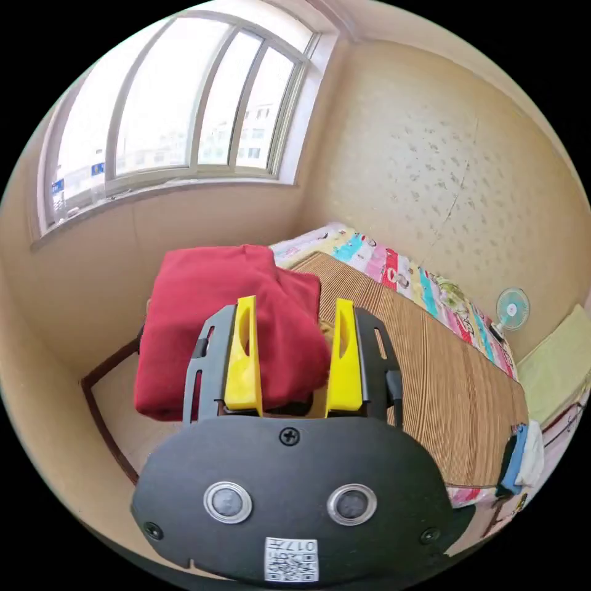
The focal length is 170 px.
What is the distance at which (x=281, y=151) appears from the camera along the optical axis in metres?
1.226

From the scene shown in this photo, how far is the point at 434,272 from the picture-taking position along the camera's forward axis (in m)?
1.389

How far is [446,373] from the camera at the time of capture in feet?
1.806

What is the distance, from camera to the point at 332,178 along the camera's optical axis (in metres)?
1.494

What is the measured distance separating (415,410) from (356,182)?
180.9cm

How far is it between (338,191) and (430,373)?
172.2 cm

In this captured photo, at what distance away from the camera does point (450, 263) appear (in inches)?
49.52

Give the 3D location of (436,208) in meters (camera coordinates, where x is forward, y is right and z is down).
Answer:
(1.128, 1.240, -0.829)

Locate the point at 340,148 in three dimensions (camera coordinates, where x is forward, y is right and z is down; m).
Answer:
(1.289, 0.415, -1.509)

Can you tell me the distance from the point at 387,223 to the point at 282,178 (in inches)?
42.92

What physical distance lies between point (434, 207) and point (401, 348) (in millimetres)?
1419

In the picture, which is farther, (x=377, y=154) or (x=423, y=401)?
(x=377, y=154)

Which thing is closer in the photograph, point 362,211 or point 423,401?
point 423,401

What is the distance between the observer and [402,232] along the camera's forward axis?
4.613ft

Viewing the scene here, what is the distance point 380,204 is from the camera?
139.7cm

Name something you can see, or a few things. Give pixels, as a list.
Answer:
- red sleeve [175,308]

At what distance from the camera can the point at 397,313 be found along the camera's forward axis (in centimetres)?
76.8
